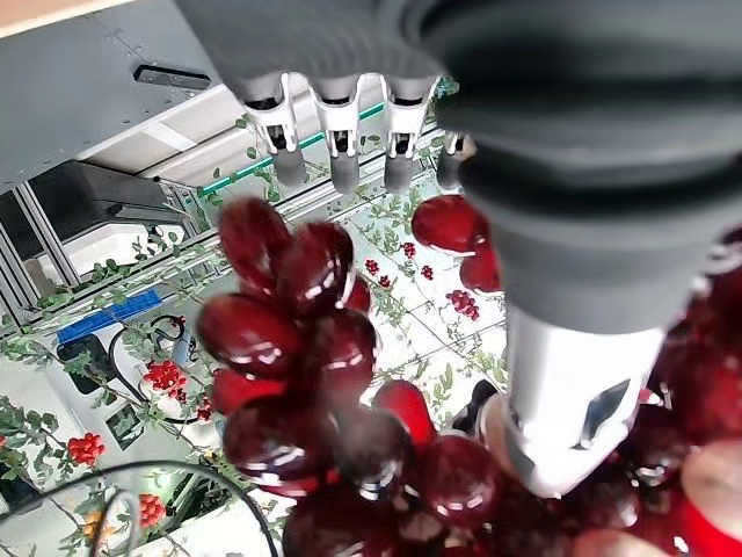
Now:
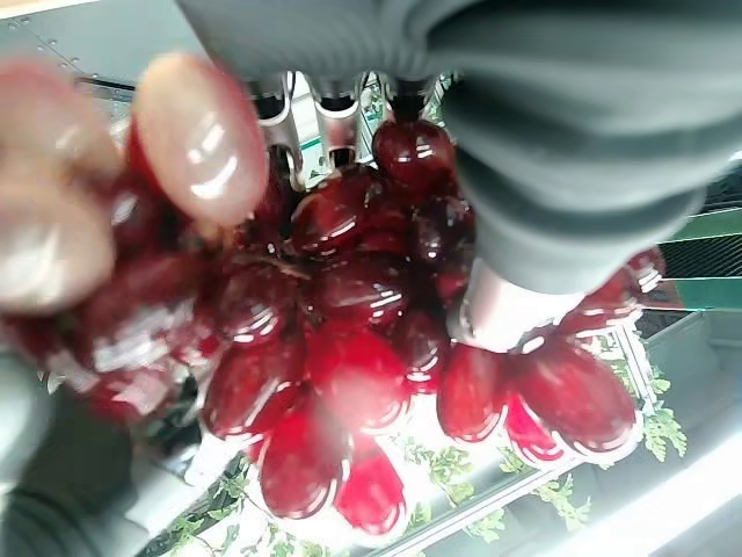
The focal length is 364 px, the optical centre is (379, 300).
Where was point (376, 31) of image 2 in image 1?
on the gripper
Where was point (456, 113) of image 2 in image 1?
on the gripper
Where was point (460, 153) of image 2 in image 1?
on the gripper
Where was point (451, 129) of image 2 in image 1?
on the gripper
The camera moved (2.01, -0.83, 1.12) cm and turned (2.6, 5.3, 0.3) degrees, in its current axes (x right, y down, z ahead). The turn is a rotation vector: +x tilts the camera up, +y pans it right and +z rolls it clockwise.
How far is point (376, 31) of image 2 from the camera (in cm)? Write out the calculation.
In image 1: it moves with the camera, so can't triangulate
Depth by eye: about 5.9 cm
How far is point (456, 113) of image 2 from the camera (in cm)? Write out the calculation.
In image 1: it moves with the camera, so can't triangulate
Depth by eye: about 5.8 cm
